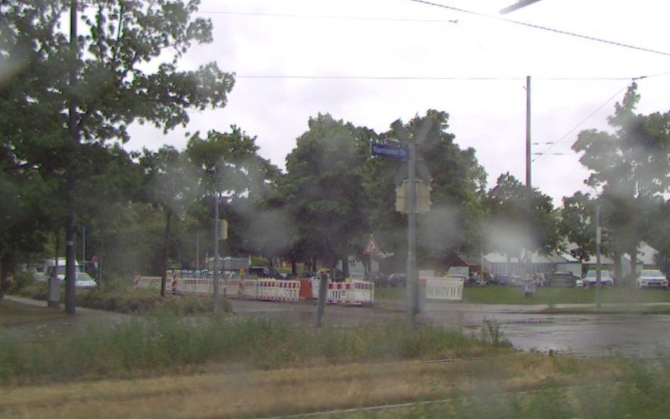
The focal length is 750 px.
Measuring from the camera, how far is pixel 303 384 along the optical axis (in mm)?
8653

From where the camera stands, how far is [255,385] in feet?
27.4

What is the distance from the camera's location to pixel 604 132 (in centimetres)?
3786

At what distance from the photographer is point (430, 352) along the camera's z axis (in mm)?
12591

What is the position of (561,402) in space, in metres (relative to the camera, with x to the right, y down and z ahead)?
(2.39, 1.97, 7.92)

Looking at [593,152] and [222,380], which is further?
[593,152]

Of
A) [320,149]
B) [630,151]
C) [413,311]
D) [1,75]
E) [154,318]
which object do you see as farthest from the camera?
[320,149]

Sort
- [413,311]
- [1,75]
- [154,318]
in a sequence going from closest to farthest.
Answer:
[154,318] < [413,311] < [1,75]

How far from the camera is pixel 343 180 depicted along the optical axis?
43123 mm

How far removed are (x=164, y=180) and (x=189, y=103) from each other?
2951mm

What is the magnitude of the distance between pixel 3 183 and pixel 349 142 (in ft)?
96.6

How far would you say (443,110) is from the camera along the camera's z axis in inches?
1511

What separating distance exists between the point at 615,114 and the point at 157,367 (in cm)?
3203

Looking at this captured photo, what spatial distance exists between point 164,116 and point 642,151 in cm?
2284

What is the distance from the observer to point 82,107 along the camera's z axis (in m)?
24.1

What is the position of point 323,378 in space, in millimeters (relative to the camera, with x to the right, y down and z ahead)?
(-148, 1977, 8964)

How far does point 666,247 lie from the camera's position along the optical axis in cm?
7881

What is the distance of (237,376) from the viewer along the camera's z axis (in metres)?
9.39

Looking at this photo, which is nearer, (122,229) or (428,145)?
(428,145)

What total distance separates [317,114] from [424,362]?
43.8 meters

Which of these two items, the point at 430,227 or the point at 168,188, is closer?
the point at 168,188

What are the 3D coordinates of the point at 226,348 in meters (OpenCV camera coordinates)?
(-1.74, 2.12, 11.68)

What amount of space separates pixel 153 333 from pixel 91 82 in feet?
33.9
